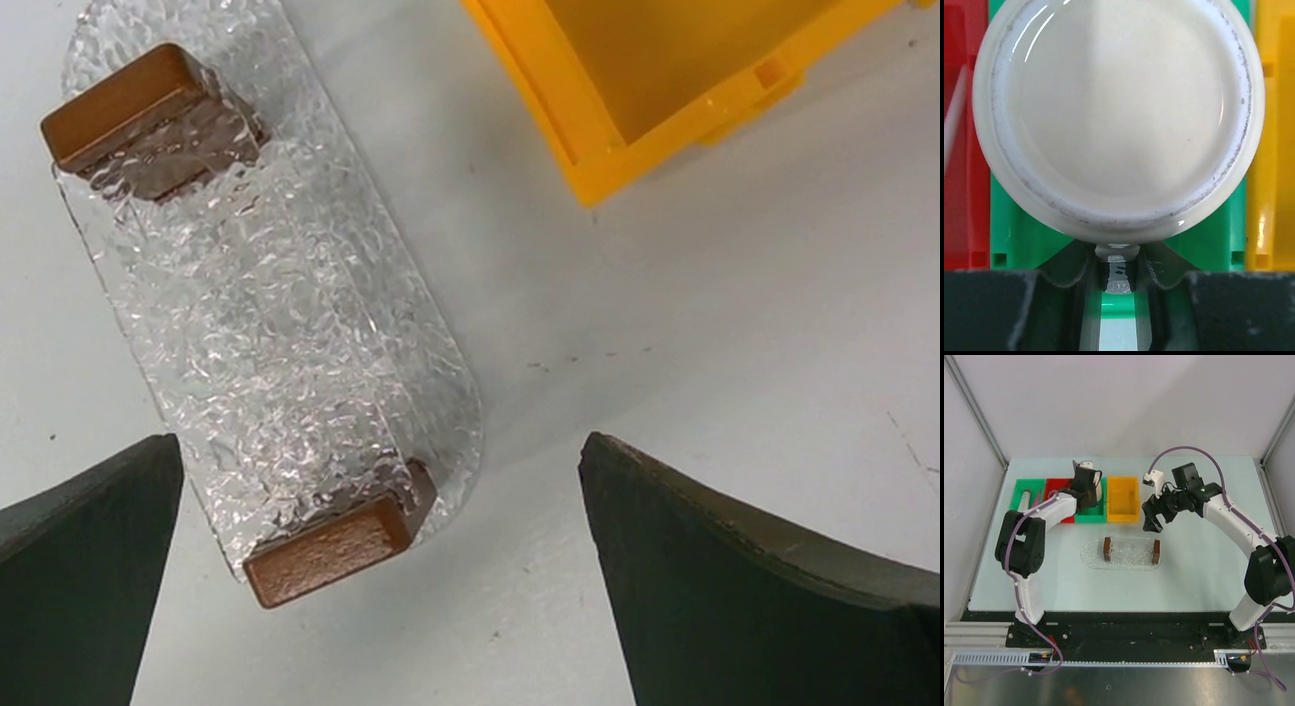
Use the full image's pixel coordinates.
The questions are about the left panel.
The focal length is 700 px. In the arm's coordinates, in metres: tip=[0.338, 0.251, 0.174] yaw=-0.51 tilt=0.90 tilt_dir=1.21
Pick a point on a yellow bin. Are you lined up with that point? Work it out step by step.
Yellow bin: at (529, 80)
Where the gripper would land if lowered straight down: (451, 408)
Error right in the picture ≈ 0.034 m
Error up in the picture ≈ 0.123 m
Picture right, in the arm's axes = (cos(yaw), sin(yaw)) = (cos(-0.51), sin(-0.51)) = (0.873, -0.488)
Picture up, in the arm's axes = (-sin(yaw), cos(yaw)) = (0.488, 0.873)
Move = error right · picture right + error up · picture up = 0.034 · (0.873, -0.488) + 0.123 · (0.488, 0.873) = (0.090, 0.091) m
Target = tip + move = (0.338, 0.251) + (0.090, 0.091) = (0.428, 0.342) m
Length of the move = √(0.090² + 0.091²) = 0.128 m
Lined up (within 0.02 m)? 0.128 ≥ 0.02, so no
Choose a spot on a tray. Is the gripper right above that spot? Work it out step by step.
Tray: at (274, 339)
Where the gripper would land if lowered straight down: (451, 408)
Error right in the picture ≈ -0.081 m
Error up in the picture ≈ 0.032 m
Picture right, in the arm's axes = (cos(yaw), sin(yaw)) = (cos(-0.51), sin(-0.51)) = (0.873, -0.488)
Picture up, in the arm's axes = (-sin(yaw), cos(yaw)) = (0.488, 0.873)
Move = error right · picture right + error up · picture up = -0.081 · (0.873, -0.488) + 0.032 · (0.488, 0.873) = (-0.055, 0.067) m
Target = tip + move = (0.338, 0.251) + (-0.055, 0.067) = (0.283, 0.318) m
Length of the move = √((-0.055)² + 0.067²) = 0.087 m
Lined up (within 0.02 m)? 0.087 ≥ 0.02, so no
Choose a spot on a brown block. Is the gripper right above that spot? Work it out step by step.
Brown block: at (148, 116)
Where the gripper would land if lowered straight down: (451, 408)
Error right in the picture ≈ -0.097 m
Error up in the picture ≈ 0.106 m
Picture right, in the arm's axes = (cos(yaw), sin(yaw)) = (cos(-0.51), sin(-0.51)) = (0.873, -0.488)
Picture up, in the arm's axes = (-sin(yaw), cos(yaw)) = (0.488, 0.873)
Move = error right · picture right + error up · picture up = -0.097 · (0.873, -0.488) + 0.106 · (0.488, 0.873) = (-0.033, 0.140) m
Target = tip + move = (0.338, 0.251) + (-0.033, 0.140) = (0.305, 0.391) m
Length of the move = √((-0.033)² + 0.140²) = 0.144 m
Lined up (within 0.02 m)? 0.144 ≥ 0.02, so no
